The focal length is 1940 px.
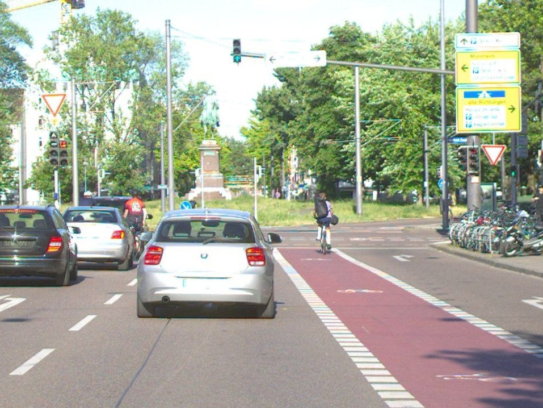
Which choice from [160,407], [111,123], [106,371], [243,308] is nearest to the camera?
[160,407]

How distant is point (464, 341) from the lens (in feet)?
71.3

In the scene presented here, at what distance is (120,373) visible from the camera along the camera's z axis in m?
17.2

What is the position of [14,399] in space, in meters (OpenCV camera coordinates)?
(-1.95, 1.47, 14.72)

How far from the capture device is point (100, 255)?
4167 centimetres

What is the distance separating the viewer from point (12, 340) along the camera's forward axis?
2098cm

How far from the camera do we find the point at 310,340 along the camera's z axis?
2164 centimetres

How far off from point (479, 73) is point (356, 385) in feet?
163

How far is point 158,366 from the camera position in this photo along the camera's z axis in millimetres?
18025

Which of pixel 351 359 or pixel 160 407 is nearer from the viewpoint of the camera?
pixel 160 407

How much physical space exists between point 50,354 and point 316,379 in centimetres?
352

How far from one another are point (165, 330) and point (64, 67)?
37.5 m

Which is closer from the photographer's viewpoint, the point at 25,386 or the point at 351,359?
the point at 25,386

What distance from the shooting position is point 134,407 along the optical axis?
14471 millimetres

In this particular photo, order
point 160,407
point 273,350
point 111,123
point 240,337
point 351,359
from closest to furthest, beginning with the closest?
point 160,407
point 351,359
point 273,350
point 240,337
point 111,123

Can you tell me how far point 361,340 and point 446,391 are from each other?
19.3ft

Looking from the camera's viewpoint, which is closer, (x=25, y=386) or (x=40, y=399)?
(x=40, y=399)

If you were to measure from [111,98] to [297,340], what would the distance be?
3922 cm

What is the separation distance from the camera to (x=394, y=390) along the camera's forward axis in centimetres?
1582

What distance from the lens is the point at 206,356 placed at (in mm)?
19271

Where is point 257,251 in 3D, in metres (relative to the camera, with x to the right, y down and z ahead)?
(-0.17, 0.58, 23.94)

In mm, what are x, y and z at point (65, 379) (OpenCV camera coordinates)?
(-1743, 1475, 16419)

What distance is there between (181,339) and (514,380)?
5408 mm
